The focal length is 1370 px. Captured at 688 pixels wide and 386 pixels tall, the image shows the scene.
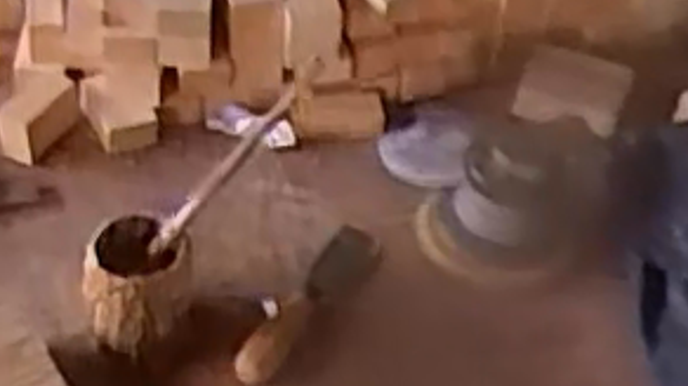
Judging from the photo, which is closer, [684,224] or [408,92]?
[684,224]

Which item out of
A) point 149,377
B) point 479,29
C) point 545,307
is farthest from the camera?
point 479,29

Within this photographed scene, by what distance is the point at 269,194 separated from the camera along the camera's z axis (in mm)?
1022

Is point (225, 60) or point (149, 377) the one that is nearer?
point (149, 377)

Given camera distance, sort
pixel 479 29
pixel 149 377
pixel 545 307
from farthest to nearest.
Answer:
1. pixel 479 29
2. pixel 545 307
3. pixel 149 377

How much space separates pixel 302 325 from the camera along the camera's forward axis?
94.4 centimetres

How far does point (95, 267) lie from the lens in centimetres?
85.5

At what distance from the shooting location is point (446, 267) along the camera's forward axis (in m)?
1.045

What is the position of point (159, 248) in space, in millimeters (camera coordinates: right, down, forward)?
(-120, 36, 883)

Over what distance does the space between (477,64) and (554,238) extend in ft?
0.592

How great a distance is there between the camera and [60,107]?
3.454 feet

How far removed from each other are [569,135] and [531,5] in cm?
17.0

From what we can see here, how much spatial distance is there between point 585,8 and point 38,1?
1.506ft

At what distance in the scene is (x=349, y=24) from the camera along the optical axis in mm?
1073

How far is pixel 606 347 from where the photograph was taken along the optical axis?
3.207 feet

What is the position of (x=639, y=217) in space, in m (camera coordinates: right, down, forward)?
(0.216, 0.018, 1.017)

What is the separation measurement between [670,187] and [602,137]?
0.064 metres

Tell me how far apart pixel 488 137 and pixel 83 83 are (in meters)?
0.316

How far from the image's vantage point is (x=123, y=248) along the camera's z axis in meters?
0.885

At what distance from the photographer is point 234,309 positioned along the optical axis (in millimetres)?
954

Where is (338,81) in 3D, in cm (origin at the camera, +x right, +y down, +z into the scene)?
(-0.5, -8.9, 108.9)

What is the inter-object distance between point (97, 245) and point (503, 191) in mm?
321

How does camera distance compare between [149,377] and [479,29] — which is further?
[479,29]
